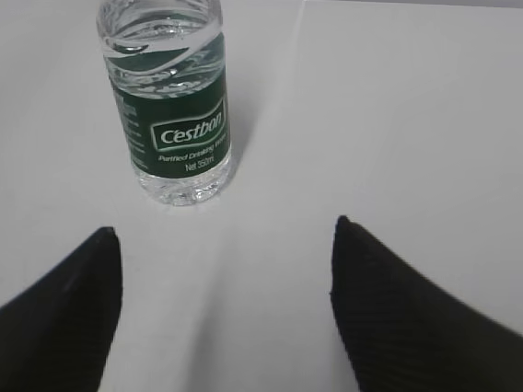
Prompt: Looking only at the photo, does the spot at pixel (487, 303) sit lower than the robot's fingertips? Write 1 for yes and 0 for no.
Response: 1

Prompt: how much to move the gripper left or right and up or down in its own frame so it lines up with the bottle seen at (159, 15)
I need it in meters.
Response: left 0.027 m, up 0.046 m

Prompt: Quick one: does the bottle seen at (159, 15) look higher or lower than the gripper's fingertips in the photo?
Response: higher

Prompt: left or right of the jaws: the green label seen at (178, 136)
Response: left

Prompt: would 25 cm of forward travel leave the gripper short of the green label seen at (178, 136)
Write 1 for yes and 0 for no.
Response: 0

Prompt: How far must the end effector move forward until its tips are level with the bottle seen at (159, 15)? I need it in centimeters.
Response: 11.1 cm

